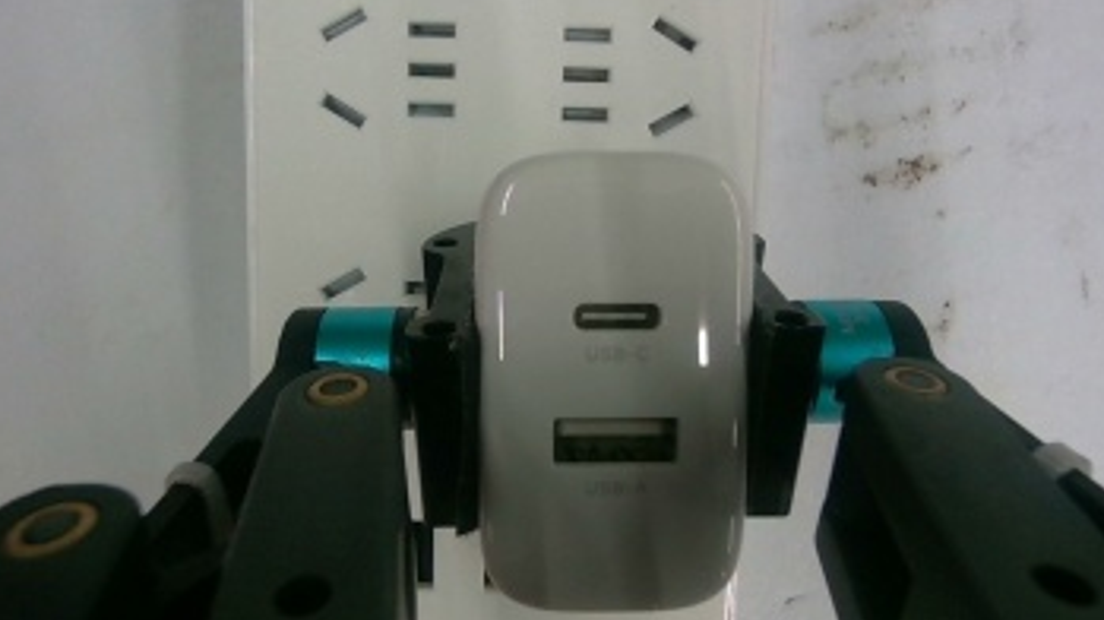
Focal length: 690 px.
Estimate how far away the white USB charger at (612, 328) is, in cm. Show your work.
Actual size ≈ 5.0 cm
Opposite edges: (612, 153), (612, 608)
Apparent size = 608 − 153 = 455 px
Depth = focal length × actual size / apparent size = 690 × 5.0 / 455 = 7.6 cm
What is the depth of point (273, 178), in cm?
11.4
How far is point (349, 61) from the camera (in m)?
0.11
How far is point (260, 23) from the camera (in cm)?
11.1
